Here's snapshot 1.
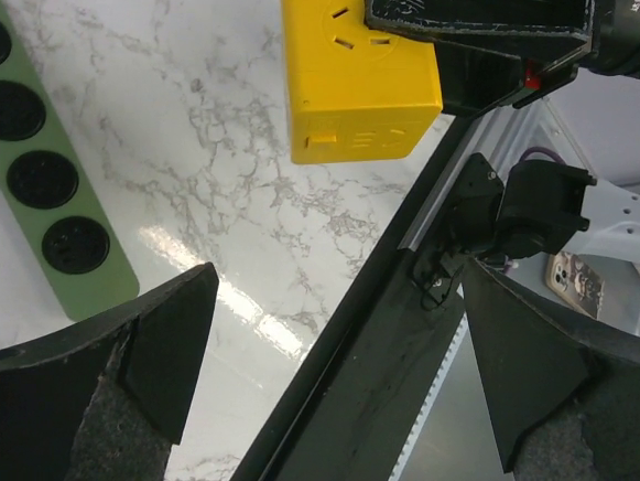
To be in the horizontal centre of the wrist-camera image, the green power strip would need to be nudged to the right.
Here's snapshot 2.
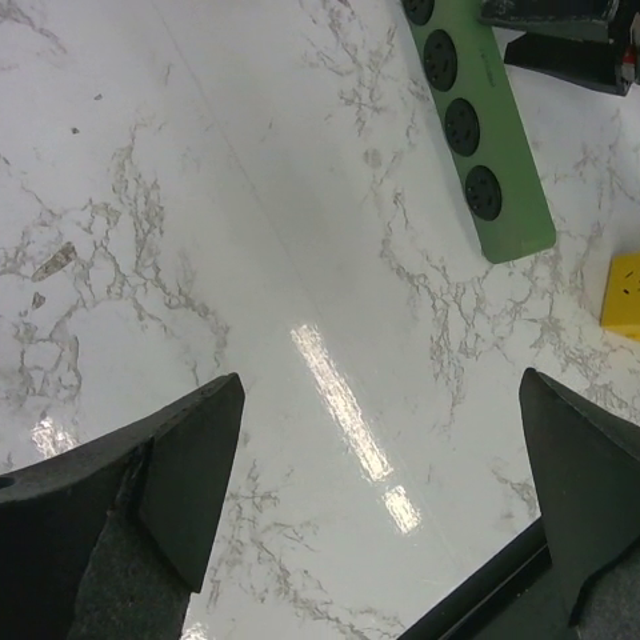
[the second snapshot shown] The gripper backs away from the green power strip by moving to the left.
